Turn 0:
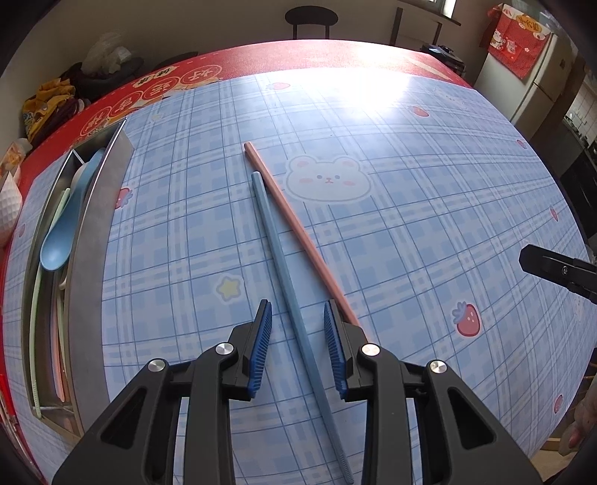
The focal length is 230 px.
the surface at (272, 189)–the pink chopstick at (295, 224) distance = 0.03 metres.
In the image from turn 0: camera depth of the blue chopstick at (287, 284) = 0.13 metres.
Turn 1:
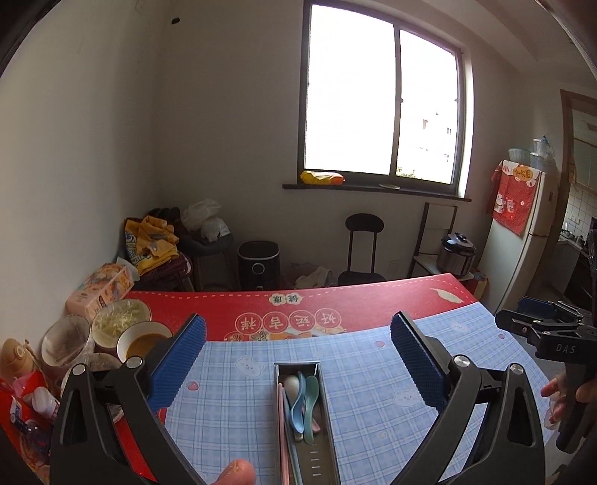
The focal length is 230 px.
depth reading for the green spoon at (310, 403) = 0.36 metres.
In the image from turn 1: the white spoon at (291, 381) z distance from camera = 0.40 metres.
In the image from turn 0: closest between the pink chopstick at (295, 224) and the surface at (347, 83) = The pink chopstick at (295, 224).
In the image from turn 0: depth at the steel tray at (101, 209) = 0.13 metres.
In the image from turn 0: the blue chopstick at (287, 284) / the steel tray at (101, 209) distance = 0.16 metres.
